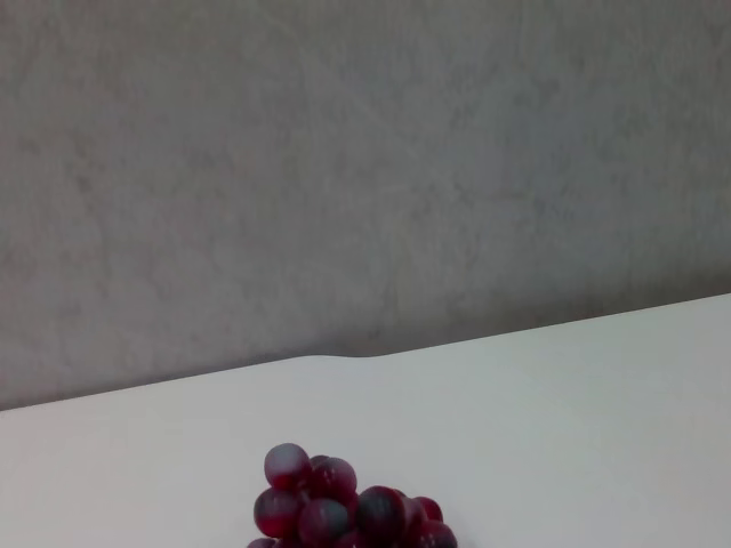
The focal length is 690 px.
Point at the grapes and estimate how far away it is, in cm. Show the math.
Position in the image: (343, 514)
Edge pixels: (298, 529), (348, 512)
Span in the image = √((348 − 298)² + (529 − 512)²) = 53 px
True span ≈ 1.8 cm
Distance = focal length × true span / span in the image = 690 × 1.8 / 53 = 23.4 cm
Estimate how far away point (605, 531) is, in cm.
29.8
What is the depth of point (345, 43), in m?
0.46
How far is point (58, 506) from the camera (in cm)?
37.2
